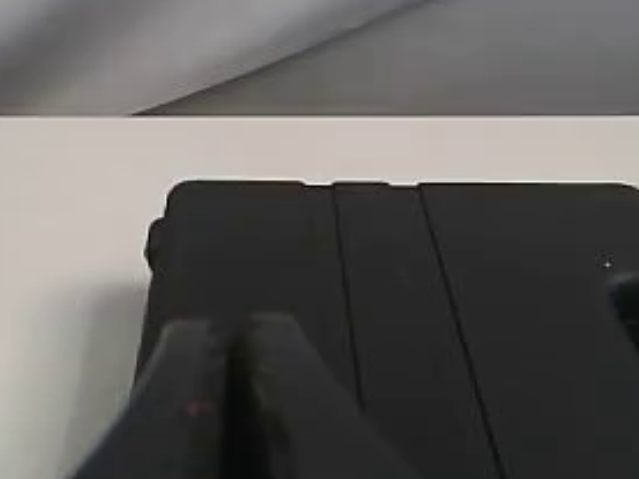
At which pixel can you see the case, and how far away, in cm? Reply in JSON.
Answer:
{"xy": [505, 378], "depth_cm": 36.9}

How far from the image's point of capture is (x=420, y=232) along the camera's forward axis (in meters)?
0.45

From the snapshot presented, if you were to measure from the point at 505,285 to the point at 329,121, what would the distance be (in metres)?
0.31

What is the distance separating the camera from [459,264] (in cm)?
42.6

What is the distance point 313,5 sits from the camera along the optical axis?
908 mm

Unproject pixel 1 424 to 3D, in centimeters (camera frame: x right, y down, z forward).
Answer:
(-12.4, 7.2, 44.2)

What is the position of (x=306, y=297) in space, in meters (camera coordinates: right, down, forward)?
(-0.005, 0.020, 0.400)

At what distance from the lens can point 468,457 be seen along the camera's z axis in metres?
0.34

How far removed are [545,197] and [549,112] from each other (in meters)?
0.52

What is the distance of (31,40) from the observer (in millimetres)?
904

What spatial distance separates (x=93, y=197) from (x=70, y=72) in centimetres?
34.6

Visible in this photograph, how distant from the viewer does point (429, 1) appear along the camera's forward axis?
915 millimetres

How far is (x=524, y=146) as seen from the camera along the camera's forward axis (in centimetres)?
67.5

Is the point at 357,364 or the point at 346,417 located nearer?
the point at 346,417

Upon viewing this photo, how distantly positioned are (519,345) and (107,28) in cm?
60.7

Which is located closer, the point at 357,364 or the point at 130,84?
the point at 357,364

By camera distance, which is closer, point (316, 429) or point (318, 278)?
point (316, 429)

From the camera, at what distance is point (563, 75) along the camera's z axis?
95.9 centimetres
